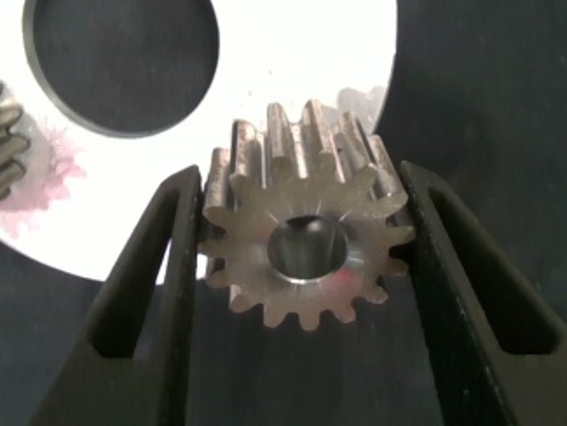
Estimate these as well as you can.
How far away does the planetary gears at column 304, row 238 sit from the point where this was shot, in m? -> 0.12
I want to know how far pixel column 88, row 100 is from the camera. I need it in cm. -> 15
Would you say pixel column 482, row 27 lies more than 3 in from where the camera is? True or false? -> True
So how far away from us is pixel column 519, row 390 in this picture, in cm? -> 7
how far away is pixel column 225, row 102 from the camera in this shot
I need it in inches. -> 6
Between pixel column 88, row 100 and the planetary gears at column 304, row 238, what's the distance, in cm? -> 8
